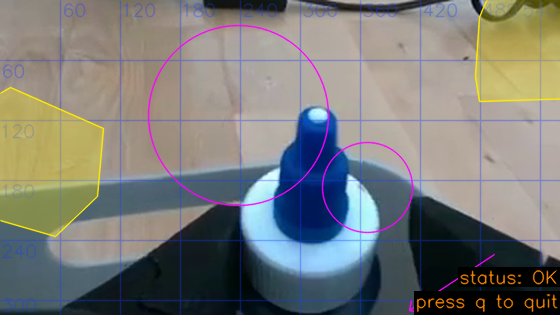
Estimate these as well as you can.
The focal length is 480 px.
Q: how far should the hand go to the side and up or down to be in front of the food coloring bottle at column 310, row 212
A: 0.6 cm left / 1.1 cm up
